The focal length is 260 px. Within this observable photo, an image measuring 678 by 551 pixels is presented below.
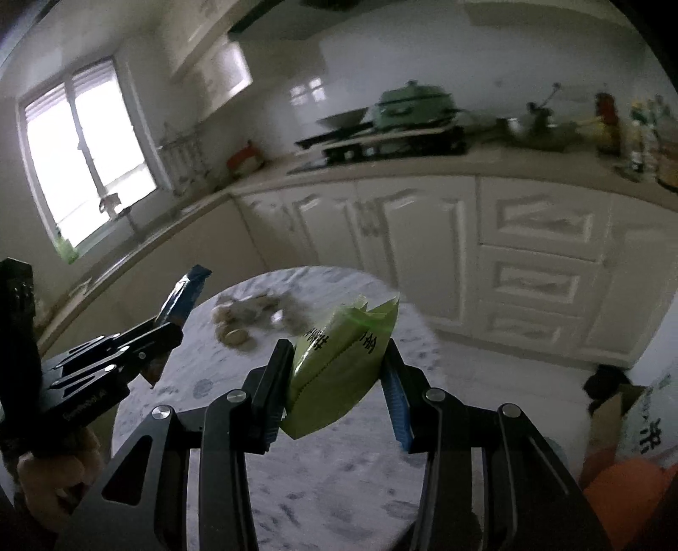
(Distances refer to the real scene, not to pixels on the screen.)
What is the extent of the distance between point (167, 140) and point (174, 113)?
223 millimetres

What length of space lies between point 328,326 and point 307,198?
0.985 metres

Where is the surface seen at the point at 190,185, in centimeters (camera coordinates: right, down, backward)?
(-102.7, -66.4, -160.3)

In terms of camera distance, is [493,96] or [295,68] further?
[295,68]

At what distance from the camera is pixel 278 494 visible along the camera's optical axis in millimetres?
192

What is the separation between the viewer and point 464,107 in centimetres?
87.2

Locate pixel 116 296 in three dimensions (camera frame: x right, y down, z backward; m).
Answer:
(-1.006, 0.089, -0.900)

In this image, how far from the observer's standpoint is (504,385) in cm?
81.6

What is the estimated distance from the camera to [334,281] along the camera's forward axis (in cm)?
46.5

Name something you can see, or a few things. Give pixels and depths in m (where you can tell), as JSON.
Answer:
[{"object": "white printed bag", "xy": [648, 428]}, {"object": "cardboard box", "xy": [610, 416]}, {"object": "crumpled green packet", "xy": [339, 369], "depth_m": 0.098}, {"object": "blue wrapper", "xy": [182, 297]}]

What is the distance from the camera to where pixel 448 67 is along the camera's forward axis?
78.2 centimetres

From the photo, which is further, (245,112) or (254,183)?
(245,112)

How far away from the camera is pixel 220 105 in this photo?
1311 millimetres

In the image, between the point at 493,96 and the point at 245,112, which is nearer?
the point at 493,96

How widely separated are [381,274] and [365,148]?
50.3 centimetres

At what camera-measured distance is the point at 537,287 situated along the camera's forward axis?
0.646m

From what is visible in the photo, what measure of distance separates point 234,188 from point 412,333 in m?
1.313

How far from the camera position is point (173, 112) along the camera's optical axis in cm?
136.0
